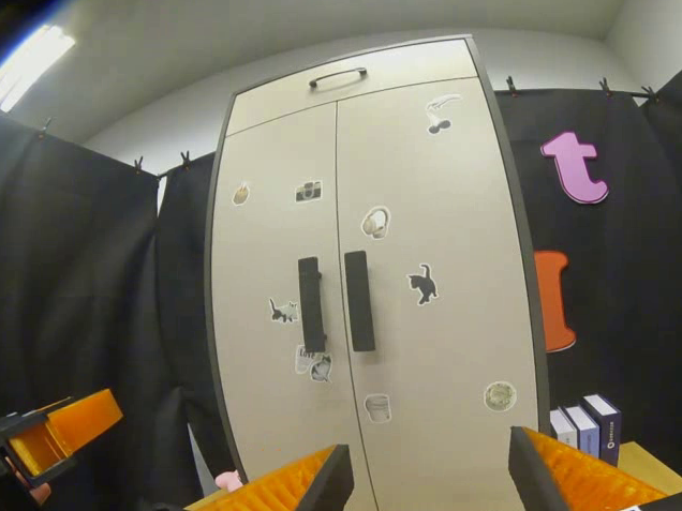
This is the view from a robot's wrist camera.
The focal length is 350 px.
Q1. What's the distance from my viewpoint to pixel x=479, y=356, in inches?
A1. 15.6

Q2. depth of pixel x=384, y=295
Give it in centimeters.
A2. 45.7

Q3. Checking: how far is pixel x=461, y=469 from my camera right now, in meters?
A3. 0.368

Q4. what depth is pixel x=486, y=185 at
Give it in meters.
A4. 0.446

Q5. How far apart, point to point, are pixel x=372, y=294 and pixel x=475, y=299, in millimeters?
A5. 140

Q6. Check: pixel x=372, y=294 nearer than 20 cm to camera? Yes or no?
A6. no

